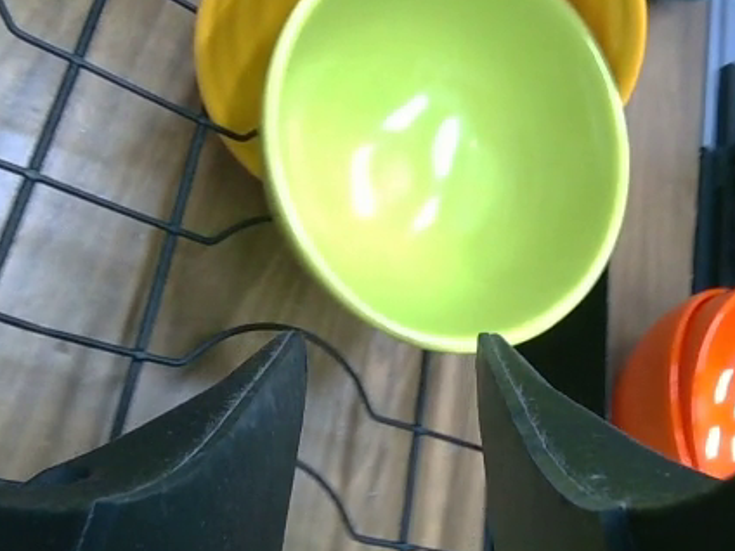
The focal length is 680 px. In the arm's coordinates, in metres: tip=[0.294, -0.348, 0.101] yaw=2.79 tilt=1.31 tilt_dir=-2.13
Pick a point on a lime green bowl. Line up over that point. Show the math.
Lime green bowl: pixel (446, 153)
Going straight down, the gripper lands at: (242, 402)
Offset right in the image ≈ 0.034 m
Offset up in the image ≈ 0.071 m
Image right, in the arm's axes = (cos(yaw), sin(yaw)) = (cos(2.79), sin(2.79)) = (-0.939, 0.344)
Image up, in the arm's axes = (-sin(yaw), cos(yaw)) = (-0.344, -0.939)
Move = offset right × image right + offset up × image up = 0.034 × (-0.939, 0.344) + 0.071 × (-0.344, -0.939) = (-0.056, -0.055) m
Target = tip + move = (0.294, -0.348) + (-0.056, -0.055) = (0.238, -0.403) m
Length of the move = √((-0.056)² + (-0.055)²) = 0.078 m
Lined up before the move (within 0.02 m)? 0.078 ≥ 0.02, so no
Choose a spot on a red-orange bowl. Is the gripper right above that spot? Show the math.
Red-orange bowl: pixel (647, 409)
Going straight down, the gripper lands at: (242, 402)
Offset right in the image ≈ 0.154 m
Offset up in the image ≈ 0.007 m
Image right, in the arm's axes = (cos(yaw), sin(yaw)) = (cos(2.79), sin(2.79)) = (-0.939, 0.344)
Image up, in the arm's axes = (-sin(yaw), cos(yaw)) = (-0.344, -0.939)
Move = offset right × image right + offset up × image up = 0.154 × (-0.939, 0.344) + 0.007 × (-0.344, -0.939) = (-0.147, 0.046) m
Target = tip + move = (0.294, -0.348) + (-0.147, 0.046) = (0.147, -0.302) m
Length of the move = √((-0.147)² + 0.046²) = 0.154 m
Lined up (within 0.02 m)? 0.154 ≥ 0.02, so no
